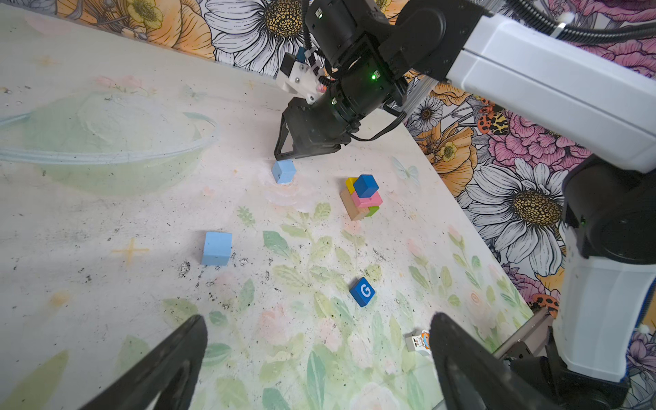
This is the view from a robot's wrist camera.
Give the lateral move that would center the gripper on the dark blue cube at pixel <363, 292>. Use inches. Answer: That's 2.8 inches to the right.
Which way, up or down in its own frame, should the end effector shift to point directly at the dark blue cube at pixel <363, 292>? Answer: For pointing at the dark blue cube at pixel <363, 292>, the required vertical shift in the gripper frame is down.
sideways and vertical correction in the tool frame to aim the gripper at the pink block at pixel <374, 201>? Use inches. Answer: Aligning the claw with the pink block at pixel <374, 201> in the gripper's own frame takes 4.4 inches to the right and 4.7 inches down.
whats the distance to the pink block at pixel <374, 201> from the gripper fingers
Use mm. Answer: Something like 374 millimetres.
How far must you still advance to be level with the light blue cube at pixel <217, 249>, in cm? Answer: It's 16.2 centimetres.
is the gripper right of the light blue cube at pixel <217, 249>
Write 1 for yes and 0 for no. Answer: 1
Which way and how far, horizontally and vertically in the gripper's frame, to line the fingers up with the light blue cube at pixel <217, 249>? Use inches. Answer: It's 4.7 inches to the left and 3.5 inches down.
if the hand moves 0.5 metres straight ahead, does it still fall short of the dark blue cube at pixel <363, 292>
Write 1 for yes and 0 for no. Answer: 0
